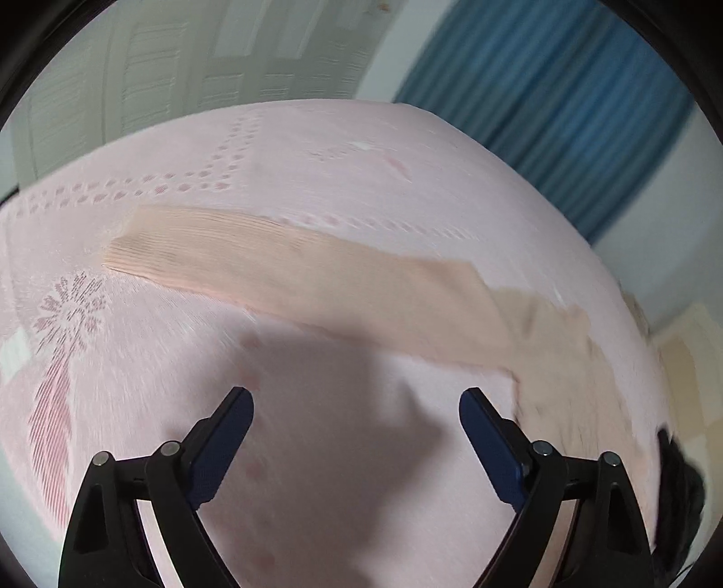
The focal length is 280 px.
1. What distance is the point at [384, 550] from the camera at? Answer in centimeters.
Its depth is about 10.0 cm.
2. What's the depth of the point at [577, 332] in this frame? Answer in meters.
I'd say 0.288 m.
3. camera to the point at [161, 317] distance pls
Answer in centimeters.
Roughly 12.5 cm from the viewpoint.
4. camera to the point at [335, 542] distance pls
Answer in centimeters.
Looks like 9.7 cm.
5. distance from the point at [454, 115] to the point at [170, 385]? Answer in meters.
Roughly 2.202 m in a straight line.
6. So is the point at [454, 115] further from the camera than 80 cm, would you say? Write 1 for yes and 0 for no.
1
